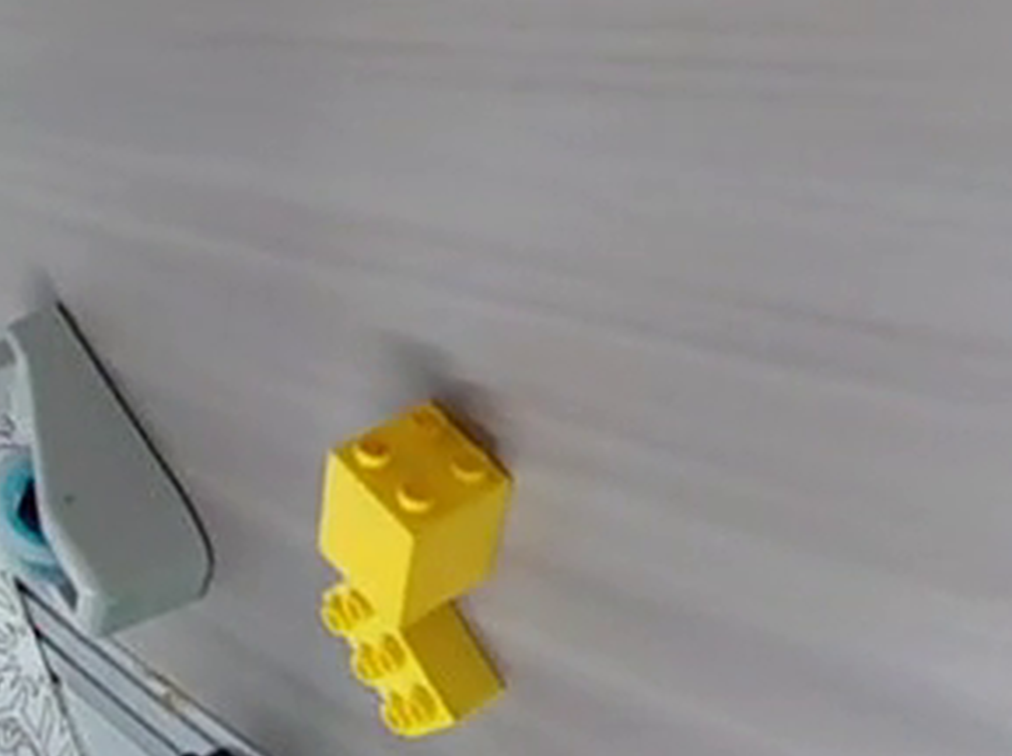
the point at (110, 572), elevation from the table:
3.7 cm
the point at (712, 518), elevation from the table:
0.0 cm
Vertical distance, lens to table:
19.1 cm
